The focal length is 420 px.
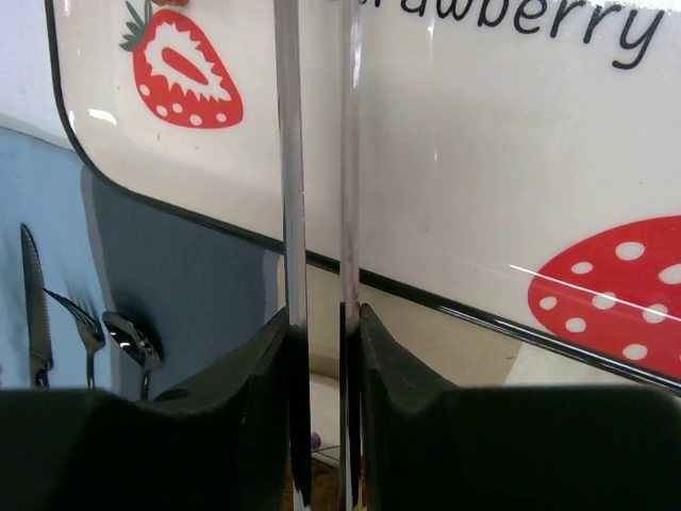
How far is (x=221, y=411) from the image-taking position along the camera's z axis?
58 millimetres

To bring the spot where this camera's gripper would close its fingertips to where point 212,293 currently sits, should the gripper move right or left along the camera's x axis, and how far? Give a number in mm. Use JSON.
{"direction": "left", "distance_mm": 62}

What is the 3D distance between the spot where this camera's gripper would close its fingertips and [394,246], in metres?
0.04

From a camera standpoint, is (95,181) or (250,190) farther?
(95,181)

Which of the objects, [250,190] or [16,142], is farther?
[16,142]

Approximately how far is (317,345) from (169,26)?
0.510 feet

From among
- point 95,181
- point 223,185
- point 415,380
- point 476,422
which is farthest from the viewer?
point 95,181

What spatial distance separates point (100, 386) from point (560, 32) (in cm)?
33.3

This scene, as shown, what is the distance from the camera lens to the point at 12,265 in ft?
0.92

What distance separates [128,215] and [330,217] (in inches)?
4.40

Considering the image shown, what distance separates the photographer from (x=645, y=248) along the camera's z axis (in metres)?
0.14

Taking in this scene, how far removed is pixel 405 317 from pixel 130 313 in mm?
168

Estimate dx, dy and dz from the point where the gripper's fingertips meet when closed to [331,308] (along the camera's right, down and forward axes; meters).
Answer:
(0.000, 0.003, 0.042)

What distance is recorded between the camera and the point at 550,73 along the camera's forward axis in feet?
0.44

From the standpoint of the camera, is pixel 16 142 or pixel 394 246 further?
pixel 16 142

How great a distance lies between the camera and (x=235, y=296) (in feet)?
0.69

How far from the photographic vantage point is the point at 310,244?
18.5 centimetres

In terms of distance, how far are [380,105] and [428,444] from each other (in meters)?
0.14

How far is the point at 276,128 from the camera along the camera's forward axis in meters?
0.17

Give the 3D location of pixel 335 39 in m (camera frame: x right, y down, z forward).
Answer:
(-0.003, -0.080, 0.154)

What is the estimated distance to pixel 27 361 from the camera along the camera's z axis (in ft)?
1.05

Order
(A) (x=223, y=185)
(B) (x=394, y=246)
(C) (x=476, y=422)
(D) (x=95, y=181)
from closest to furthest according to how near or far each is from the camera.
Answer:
(C) (x=476, y=422) < (B) (x=394, y=246) < (A) (x=223, y=185) < (D) (x=95, y=181)

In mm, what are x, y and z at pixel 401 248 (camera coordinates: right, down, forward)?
(24, -4, 172)

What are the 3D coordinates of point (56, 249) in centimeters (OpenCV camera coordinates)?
(-17.3, -0.5, 25.2)

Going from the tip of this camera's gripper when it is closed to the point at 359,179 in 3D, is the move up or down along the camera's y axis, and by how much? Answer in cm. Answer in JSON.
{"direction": "up", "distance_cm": 5.1}

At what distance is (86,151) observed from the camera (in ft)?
0.67

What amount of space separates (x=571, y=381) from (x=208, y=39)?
0.654 ft
